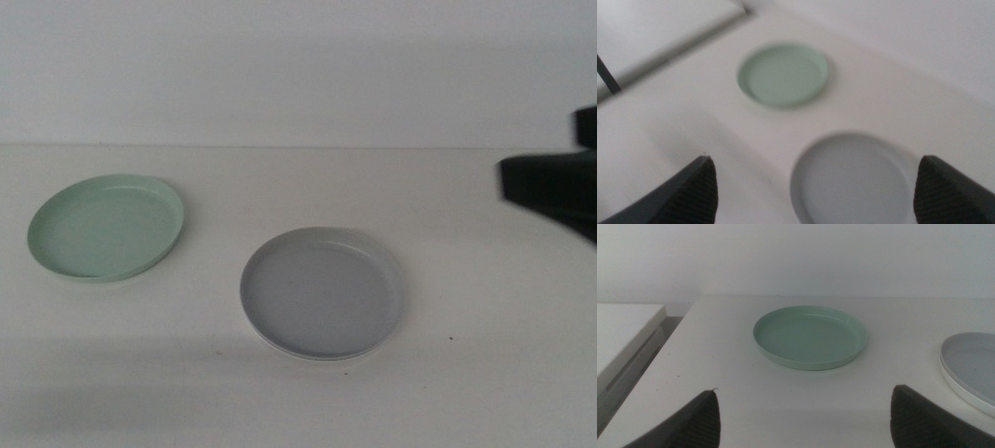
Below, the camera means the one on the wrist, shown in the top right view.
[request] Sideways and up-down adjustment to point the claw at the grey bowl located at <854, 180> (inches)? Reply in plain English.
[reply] The planar move that aligns the end effector with the grey bowl located at <854, 180> is 2.9 inches right and 8.7 inches down.
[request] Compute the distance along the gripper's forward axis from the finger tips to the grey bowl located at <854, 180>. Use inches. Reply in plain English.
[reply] In the pointing direction, the distance still to close between the jaws and the grey bowl located at <854, 180> is 12.4 inches.
